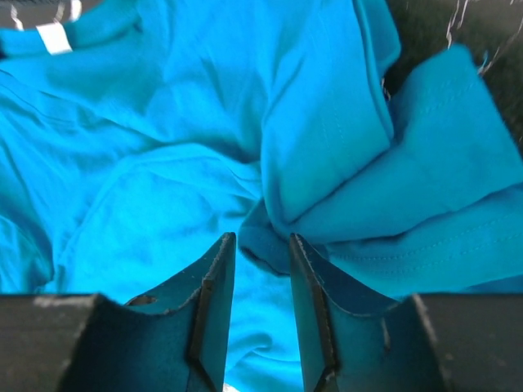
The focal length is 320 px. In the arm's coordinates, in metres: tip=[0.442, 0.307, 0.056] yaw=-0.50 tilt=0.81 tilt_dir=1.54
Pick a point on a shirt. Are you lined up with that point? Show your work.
Shirt: pixel (343, 163)
Spot straight below the gripper: (260, 241)
Offset right in the image ~ 0.036 m
Offset up in the image ~ 0.036 m
Image right, in the arm's axes = (cos(yaw), sin(yaw)) = (cos(-0.50), sin(-0.50)) = (0.878, -0.479)
Image up, in the arm's axes = (-sin(yaw), cos(yaw)) = (0.479, 0.878)
Move = offset right * image right + offset up * image up = 0.036 * (0.878, -0.479) + 0.036 * (0.479, 0.878) = (0.049, 0.014) m
Goal = tip + move = (0.442, 0.307) + (0.049, 0.014) = (0.491, 0.321) m
Distance to move = sqrt(0.049**2 + 0.014**2) = 0.051 m
Lined up (within 0.02 m)? 0.051 >= 0.02, so no
